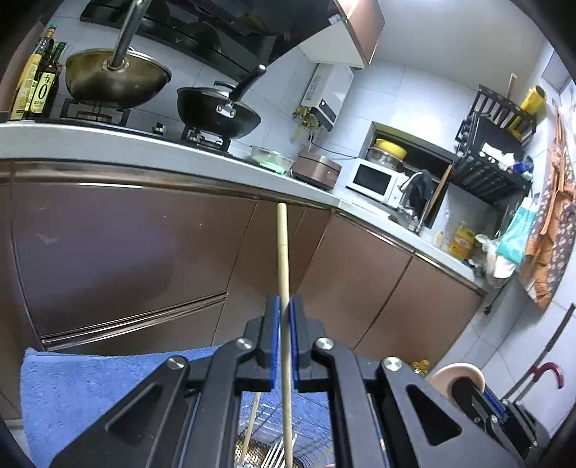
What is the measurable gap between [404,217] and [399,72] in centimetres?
126.2

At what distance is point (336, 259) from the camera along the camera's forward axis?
43.41 inches

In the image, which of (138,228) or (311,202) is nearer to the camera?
(138,228)

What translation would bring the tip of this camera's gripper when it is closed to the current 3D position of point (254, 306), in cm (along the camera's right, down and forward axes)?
(-12.7, 23.1, 75.3)

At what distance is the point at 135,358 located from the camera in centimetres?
27.9

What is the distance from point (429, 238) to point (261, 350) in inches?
61.35

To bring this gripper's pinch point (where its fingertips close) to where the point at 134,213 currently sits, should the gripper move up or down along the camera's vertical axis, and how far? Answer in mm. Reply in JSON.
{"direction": "up", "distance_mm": 84}

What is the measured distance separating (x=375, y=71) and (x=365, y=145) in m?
0.733

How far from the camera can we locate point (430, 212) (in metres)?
1.283

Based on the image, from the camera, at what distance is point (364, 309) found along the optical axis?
1.032 metres

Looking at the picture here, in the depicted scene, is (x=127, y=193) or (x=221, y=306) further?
(x=221, y=306)

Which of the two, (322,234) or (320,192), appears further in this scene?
(322,234)

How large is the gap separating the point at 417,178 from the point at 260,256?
3.486 ft

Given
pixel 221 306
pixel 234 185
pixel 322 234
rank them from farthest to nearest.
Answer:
1. pixel 322 234
2. pixel 221 306
3. pixel 234 185

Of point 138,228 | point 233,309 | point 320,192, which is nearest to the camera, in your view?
point 138,228

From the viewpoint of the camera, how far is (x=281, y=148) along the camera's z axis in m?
1.411

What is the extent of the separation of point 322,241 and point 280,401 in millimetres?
885

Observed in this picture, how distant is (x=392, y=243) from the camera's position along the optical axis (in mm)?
944

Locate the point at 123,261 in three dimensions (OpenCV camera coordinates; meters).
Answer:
(-0.303, 0.036, 0.331)

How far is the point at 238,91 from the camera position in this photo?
1.550 ft

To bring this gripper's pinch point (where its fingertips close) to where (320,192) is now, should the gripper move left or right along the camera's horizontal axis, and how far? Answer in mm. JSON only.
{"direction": "right", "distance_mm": 138}

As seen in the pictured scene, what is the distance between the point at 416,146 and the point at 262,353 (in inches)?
73.48

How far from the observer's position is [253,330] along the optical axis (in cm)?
9.1

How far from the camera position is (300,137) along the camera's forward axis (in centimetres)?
150.4

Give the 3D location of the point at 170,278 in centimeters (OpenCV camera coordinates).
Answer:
(-26.2, 8.4, 45.3)

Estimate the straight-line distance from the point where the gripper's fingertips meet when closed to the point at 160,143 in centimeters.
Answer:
31.9

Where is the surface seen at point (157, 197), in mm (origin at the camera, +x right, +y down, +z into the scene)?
(-228, -79, 341)
